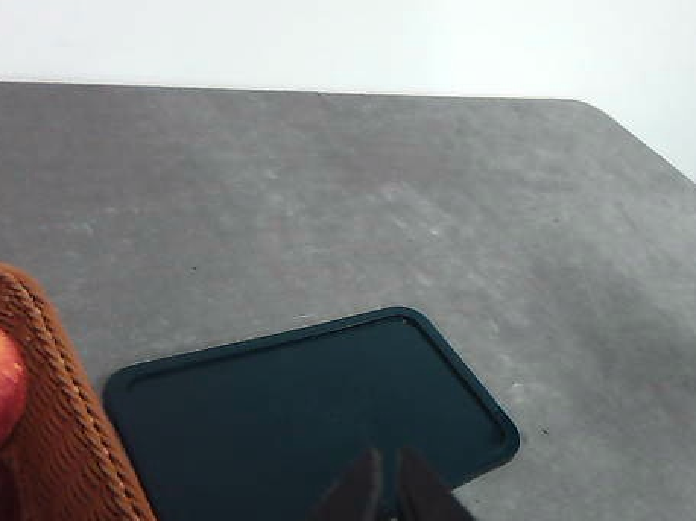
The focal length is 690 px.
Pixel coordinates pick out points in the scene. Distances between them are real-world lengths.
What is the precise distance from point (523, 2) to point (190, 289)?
0.678 meters

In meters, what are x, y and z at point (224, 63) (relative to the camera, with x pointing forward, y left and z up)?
(0.819, 0.141, 0.226)

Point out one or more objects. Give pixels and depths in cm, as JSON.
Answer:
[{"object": "tray", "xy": [295, 432], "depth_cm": 46.6}]

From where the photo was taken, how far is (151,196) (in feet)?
2.096

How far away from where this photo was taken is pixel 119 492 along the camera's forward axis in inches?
13.23

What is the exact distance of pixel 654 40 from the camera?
45.72 inches

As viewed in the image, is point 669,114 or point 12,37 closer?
point 12,37

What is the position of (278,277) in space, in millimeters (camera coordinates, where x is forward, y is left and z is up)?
(599, 59, -15)

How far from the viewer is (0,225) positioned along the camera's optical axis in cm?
55.3

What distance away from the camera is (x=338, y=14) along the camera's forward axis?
85.0 centimetres

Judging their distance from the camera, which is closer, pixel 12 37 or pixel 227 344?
pixel 227 344

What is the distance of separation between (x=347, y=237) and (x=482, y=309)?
148 mm

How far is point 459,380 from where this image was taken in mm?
552

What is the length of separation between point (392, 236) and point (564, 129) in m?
0.496

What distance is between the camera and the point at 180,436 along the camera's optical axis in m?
0.439

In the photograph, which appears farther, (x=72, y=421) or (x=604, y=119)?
(x=604, y=119)

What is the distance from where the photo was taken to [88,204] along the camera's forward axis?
23.78 inches

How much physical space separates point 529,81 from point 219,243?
2.206ft
